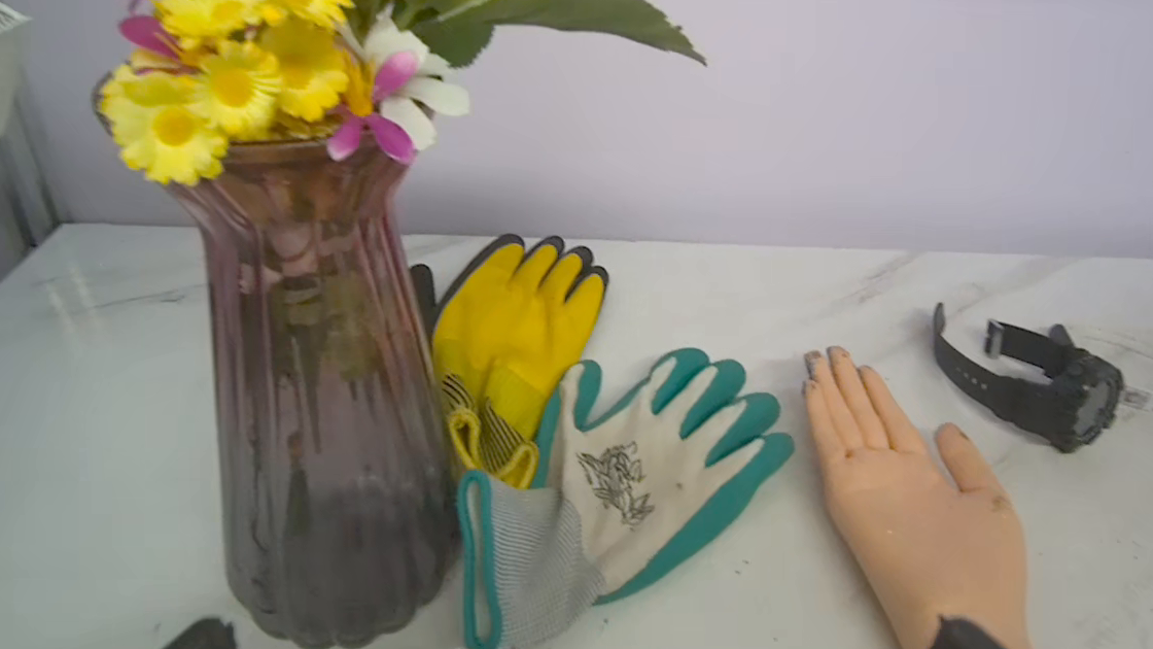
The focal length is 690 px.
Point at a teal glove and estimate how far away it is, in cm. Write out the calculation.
Location: (651, 470)
Opposite edges: (537, 442), (669, 570)
Apparent span = √((669 - 537)² + (570 - 442)²) = 184 px
True span ≈ 8.9 cm
Depth = focal length · true span / apparent span = 690 · 8.9 / 184 = 33.4 cm
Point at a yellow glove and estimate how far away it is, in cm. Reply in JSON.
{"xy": [520, 307], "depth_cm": 45.2}
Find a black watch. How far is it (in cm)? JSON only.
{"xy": [1062, 410], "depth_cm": 39.2}
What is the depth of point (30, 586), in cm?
30.4
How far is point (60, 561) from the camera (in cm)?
31.4
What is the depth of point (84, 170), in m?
0.550
